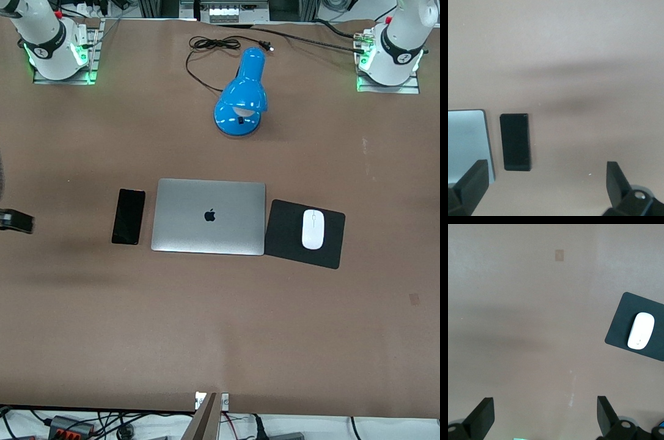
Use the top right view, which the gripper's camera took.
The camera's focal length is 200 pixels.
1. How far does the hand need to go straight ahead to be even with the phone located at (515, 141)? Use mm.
349
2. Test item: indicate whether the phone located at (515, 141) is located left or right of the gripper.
left
